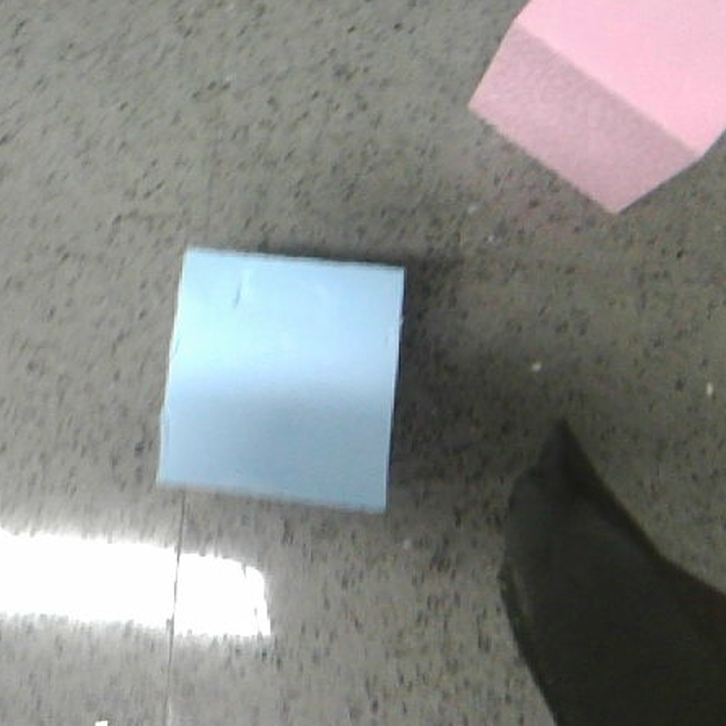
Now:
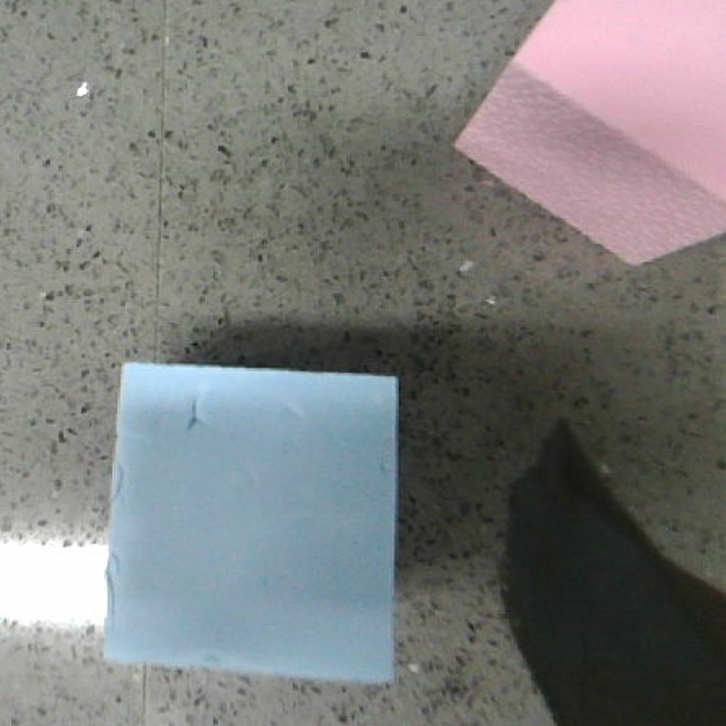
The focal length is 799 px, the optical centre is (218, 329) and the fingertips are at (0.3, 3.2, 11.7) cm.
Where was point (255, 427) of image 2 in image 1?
[287, 306]
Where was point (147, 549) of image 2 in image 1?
[195, 401]
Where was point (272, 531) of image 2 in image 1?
[296, 388]
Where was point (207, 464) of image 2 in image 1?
[246, 334]
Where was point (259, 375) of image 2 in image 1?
[293, 265]
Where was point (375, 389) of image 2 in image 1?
[386, 279]
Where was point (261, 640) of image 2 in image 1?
[282, 472]
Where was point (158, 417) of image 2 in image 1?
[210, 295]
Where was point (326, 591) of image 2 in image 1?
[337, 436]
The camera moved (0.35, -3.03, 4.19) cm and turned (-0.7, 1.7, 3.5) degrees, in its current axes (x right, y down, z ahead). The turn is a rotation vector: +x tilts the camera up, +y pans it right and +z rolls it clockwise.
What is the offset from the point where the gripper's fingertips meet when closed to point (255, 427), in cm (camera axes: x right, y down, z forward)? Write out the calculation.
Same point in image 1: (287, 306)
Lens distortion: small
With the camera's turn undone = (287, 306) rotated by (0.7, -1.7, -3.5) degrees = (261, 293)
Shift in y = 293 - 427 = -134 px
Pixels from centre = 293 - 329 = -36 px
Depth = (focal length · move down - pixels from centre · move ahead) / shift = (799 · (-3.03) - (-36) · 4.19) / (-134) = (-2420.97 - (-150.84)) / (-134) = -2270.13 / (-134) = 16.9 cm
Right of the camera = (x - centre x) · depth / focal length = (255 - 218) · 16.9 / 799 = 0.8 cm
Down from the camera = (y - centre y) · depth / focal length = (427 - 329) · 16.9 / 799 = 2.1 cm
Offset = (right, down, depth) - fingertips = (0.8, 2.1, 16.9) - (0.3, 3.2, 11.7) = (0.5, -1.1, 5.2) cm
If I closed now, would that point be between the fingertips? no
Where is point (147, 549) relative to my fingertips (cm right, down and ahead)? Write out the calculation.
Same point in image 1: (195, 401)
Lens distortion: small
With the camera's turn undone = (195, 401) rotated by (0.7, -1.7, -3.5) degrees = (175, 393)
Shift in y = 393 - 549 = -156 px
Pixels from centre = 393 - 329 = 64 px
Depth = (focal length · move down - pixels from centre · move ahead) / shift = (799 · (-3.03) - 64 · 4.19) / (-156) = (-2420.97 - 268.16) / (-156) = -2689.13 / (-156) = 17.2 cm
Right of the camera = (x - centre x) · depth / focal length = (147 - 218) · 17.2 / 799 = -1.5 cm
Down from the camera = (y - centre y) · depth / focal length = (549 - 329) · 17.2 / 799 = 4.7 cm
Offset = (right, down, depth) - fingertips = (-1.5, 4.7, 17.2) - (0.3, 3.2, 11.7) = (-1.8, 1.5, 5.5) cm
If I closed now, would that point be between the fingertips? no
